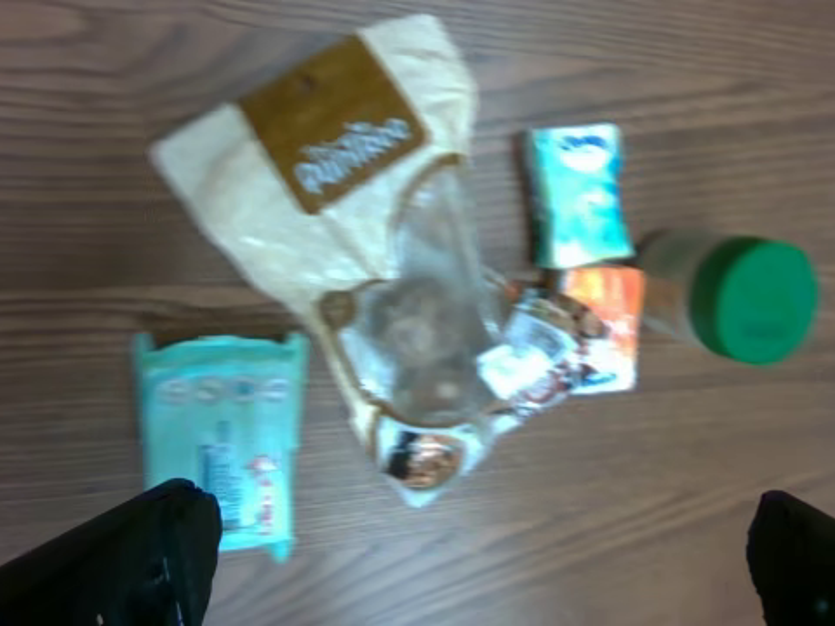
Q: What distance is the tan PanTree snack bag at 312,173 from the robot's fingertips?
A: Around 20 cm.
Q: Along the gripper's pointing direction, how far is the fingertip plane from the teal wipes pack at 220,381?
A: Around 16 cm.
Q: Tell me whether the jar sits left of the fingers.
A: No.
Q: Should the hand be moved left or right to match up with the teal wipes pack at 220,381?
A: Left.
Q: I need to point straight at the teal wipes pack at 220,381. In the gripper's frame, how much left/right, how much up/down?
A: Left: 13 cm; down: 8 cm.
